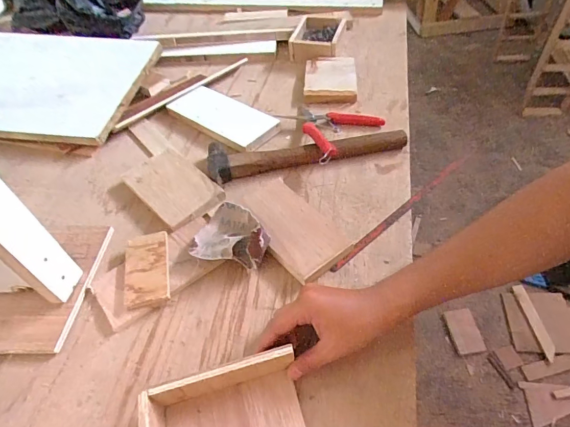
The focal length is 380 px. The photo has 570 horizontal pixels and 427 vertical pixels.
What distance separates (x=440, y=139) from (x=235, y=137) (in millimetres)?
1377

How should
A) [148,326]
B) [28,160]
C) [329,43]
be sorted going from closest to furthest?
[148,326], [28,160], [329,43]

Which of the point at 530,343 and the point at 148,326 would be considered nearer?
the point at 148,326

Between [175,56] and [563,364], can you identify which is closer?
[175,56]

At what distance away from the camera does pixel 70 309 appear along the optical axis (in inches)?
17.71

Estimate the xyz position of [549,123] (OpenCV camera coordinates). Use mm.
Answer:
(1264, -424, 1720)

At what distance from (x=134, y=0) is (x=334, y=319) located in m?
0.989

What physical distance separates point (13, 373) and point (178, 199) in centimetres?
26.6

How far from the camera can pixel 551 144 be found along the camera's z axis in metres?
1.657

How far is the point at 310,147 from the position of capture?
1.901 feet

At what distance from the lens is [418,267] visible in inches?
14.33

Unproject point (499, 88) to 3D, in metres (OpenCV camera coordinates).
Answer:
(1.175, -0.677, 2.001)

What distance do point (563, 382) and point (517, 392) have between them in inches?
5.39

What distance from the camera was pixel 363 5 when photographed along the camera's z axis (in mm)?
952

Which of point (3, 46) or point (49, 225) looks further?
point (3, 46)

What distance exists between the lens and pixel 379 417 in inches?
13.40

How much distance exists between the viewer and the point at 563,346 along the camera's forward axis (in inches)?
40.79

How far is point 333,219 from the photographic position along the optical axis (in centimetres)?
50.6

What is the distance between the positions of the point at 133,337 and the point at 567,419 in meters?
1.112

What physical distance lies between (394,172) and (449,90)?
5.759ft

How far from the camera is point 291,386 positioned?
0.361m

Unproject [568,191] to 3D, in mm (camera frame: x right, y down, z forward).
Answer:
(265, -20, 331)

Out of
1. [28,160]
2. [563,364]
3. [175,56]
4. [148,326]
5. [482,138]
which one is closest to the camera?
[148,326]
